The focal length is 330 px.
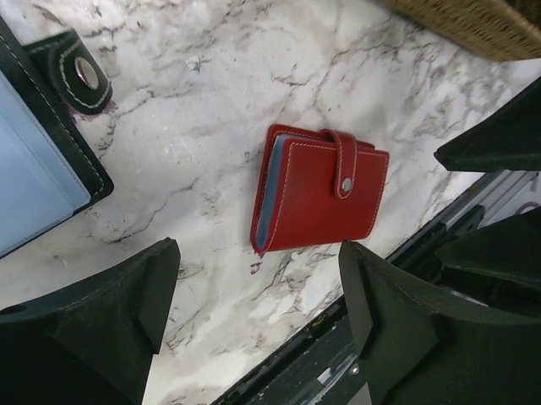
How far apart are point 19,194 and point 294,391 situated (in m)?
0.272

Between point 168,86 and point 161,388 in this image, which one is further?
point 161,388

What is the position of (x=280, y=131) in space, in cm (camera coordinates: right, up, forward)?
(0.4, 4.5, 19.9)

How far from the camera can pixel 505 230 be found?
21.1 cm

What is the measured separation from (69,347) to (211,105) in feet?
0.432

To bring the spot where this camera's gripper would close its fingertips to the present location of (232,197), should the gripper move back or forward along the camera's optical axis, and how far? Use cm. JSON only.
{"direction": "forward", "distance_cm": 4.7}

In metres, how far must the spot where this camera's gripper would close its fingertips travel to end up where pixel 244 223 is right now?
0.060

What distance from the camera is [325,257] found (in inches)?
10.60

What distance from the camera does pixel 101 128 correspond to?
14.3 cm

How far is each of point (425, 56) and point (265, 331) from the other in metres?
0.261

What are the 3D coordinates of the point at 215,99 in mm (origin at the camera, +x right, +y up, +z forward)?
(-30, 56, 172)

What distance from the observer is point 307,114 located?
214 millimetres

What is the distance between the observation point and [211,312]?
0.211 m

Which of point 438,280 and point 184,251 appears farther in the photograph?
point 438,280

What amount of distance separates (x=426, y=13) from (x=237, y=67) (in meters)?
0.146

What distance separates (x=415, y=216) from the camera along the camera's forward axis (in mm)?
348

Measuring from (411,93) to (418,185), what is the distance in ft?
0.319

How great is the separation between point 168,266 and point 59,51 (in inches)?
3.21

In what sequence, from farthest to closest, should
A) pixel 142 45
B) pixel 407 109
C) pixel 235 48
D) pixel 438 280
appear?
1. pixel 438 280
2. pixel 407 109
3. pixel 235 48
4. pixel 142 45

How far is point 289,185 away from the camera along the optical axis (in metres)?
0.192

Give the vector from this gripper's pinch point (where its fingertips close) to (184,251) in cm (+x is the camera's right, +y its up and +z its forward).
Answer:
(-4.3, -0.6, 3.7)

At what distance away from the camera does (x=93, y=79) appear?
107 mm

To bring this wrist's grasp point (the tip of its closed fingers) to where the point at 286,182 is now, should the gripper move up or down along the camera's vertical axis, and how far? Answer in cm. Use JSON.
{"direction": "up", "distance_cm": 3.2}

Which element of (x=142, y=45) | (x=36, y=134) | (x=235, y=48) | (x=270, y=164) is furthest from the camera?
(x=270, y=164)

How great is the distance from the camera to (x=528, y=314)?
1.021 feet

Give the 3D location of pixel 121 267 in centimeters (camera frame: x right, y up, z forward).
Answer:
(-4.9, -2.0, 10.7)

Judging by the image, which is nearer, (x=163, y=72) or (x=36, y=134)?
(x=36, y=134)
